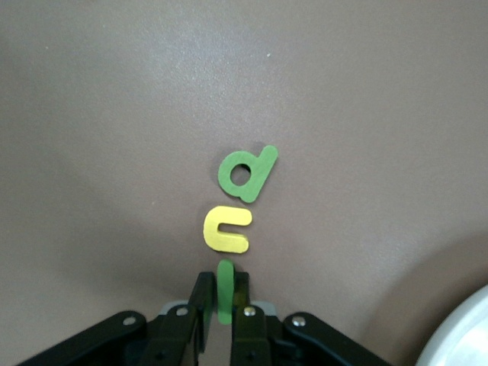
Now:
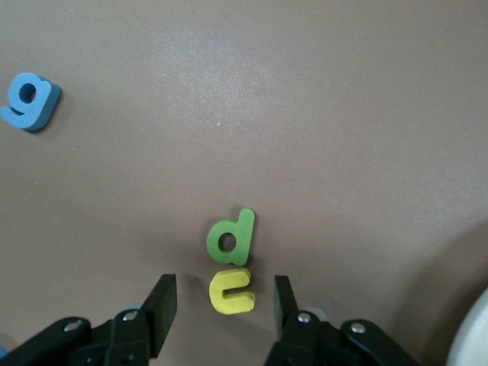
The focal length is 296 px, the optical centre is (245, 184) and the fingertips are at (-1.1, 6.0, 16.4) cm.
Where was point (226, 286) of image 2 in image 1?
[224, 219]
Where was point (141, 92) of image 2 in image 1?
out of view
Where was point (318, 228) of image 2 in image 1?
[335, 190]
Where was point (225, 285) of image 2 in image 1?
[223, 219]
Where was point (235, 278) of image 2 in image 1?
[237, 215]
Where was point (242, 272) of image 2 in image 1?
[246, 211]
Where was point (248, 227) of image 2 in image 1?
[268, 165]
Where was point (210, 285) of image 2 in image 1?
[208, 213]
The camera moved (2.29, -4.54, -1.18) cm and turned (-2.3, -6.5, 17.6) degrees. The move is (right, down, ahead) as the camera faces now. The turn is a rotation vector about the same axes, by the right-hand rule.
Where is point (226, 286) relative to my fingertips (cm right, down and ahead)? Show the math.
Match in image 1: (224, 219)
Lens distortion: small
With the camera's turn undone = (224, 219) rotated by (2.3, 6.5, -17.6) degrees = (267, 207)
Parallax in y = 207 - 286 = -79 px
Pixels from centre = 207 - 184 = 23 px
Depth = (focal length × move down - pixels from centre × move ahead) / parallax = (296 × (-4.54) - 23 × (-1.18)) / (-79) = (-1343.84 - (-27.14)) / (-79) = -1316.7 / (-79) = 16.7 cm
Right of the camera = (x - centre x) × depth / focal length = (226 - 245) × 16.7 / 296 = -1.1 cm
Down from the camera = (y - centre y) × depth / focal length = (286 - 184) × 16.7 / 296 = 5.8 cm
From the fingertips = (right, down, depth) - fingertips = (-1.1, 5.8, 16.7) - (-1.1, 6.0, 16.4) = (0.0, -0.2, 0.3) cm
Would the fingertips close on that exact spot? yes
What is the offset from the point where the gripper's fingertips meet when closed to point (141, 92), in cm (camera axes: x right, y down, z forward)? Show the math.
Match in image 1: out of view, so can't triangulate
Depth ≈ 17.2 cm
Right of the camera = (x - centre x) × depth / focal length = (141 - 245) × 17.2 / 296 = -6.0 cm
Down from the camera = (y - centre y) × depth / focal length = (92 - 184) × 17.2 / 296 = -5.3 cm
From the fingertips = (right, down, depth) - fingertips = (-6.0, -5.3, 17.2) - (-1.1, 6.0, 16.4) = (-4.9, -11.3, 0.8) cm
Would the fingertips close on that exact spot? no
